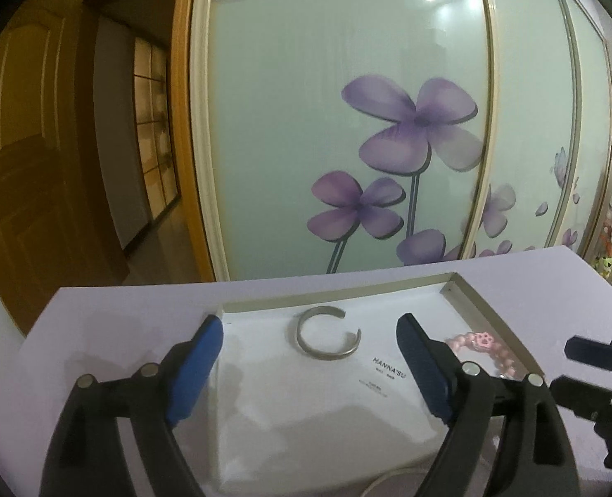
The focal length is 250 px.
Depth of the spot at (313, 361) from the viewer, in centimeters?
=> 22.1 cm.
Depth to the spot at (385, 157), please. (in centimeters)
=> 60.4 cm.
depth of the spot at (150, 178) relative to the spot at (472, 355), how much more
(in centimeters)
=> 199.6 cm.
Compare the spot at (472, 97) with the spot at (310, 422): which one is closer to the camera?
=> The spot at (310, 422).
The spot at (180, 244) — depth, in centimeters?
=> 206.1 cm.
